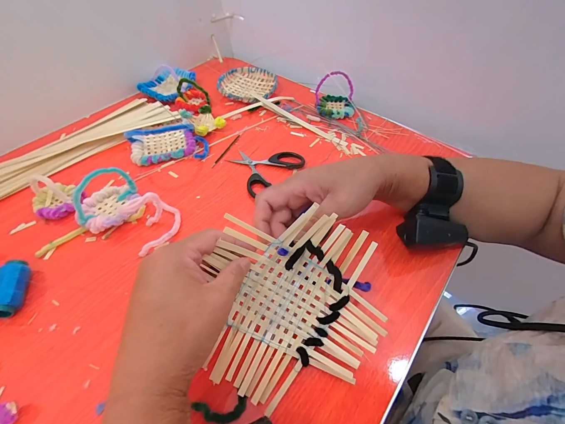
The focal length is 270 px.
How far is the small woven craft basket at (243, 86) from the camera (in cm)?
51.4
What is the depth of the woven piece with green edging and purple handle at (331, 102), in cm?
46.2
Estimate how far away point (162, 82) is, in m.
0.488
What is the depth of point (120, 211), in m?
0.291
